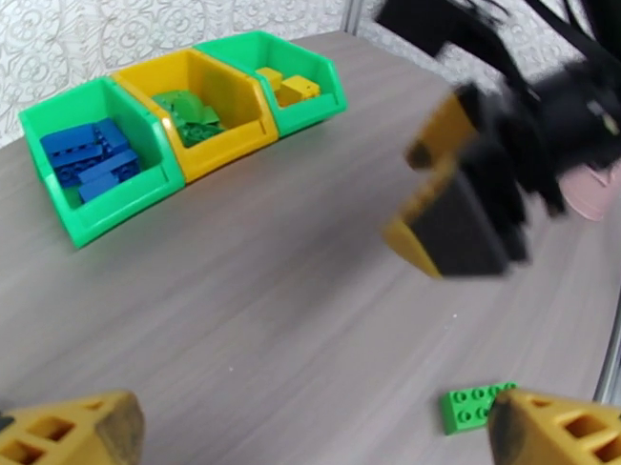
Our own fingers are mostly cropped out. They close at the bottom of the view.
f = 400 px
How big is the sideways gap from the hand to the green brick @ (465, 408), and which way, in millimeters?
Something like 114 millimeters right.
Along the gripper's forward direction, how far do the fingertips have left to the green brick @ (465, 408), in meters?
The green brick @ (465, 408) is 0.103 meters ahead.
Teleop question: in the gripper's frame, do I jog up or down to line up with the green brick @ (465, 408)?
Shift down.
